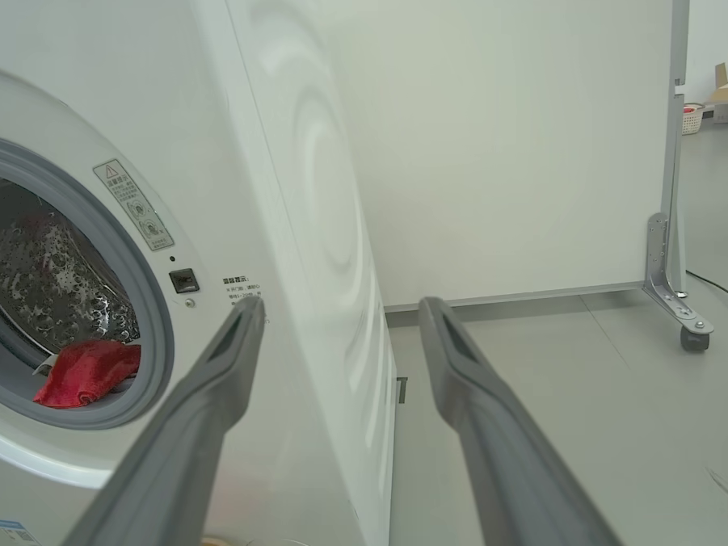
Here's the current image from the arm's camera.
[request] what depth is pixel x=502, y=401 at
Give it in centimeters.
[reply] Around 7 centimeters.
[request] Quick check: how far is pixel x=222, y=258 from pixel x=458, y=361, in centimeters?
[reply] Around 24 centimeters.
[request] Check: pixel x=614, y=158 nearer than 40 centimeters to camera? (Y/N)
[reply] N.
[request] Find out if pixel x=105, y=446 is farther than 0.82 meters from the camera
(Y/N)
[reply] N.
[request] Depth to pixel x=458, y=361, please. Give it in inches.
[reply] Around 3 inches.
